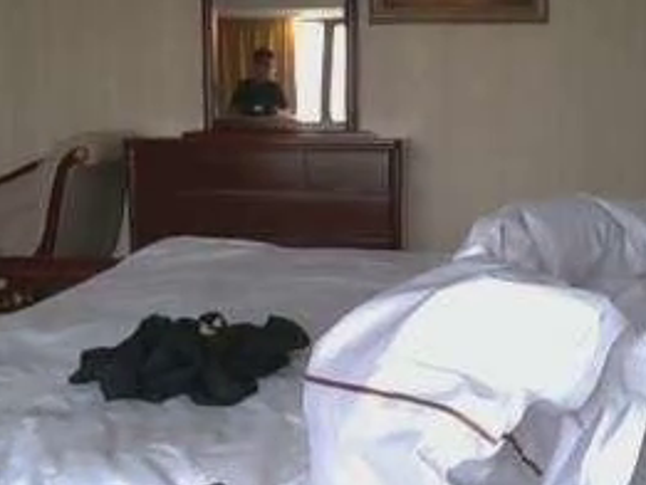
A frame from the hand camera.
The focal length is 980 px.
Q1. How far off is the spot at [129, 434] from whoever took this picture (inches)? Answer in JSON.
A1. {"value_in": 42.6}

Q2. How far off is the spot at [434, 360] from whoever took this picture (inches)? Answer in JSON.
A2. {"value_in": 28.4}

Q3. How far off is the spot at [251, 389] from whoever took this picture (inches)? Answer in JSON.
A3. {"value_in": 48.2}

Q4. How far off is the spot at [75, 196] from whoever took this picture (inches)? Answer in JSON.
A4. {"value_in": 158.1}

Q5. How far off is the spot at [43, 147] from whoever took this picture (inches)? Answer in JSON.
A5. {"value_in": 183.7}

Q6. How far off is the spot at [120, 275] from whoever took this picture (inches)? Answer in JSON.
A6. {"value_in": 83.8}

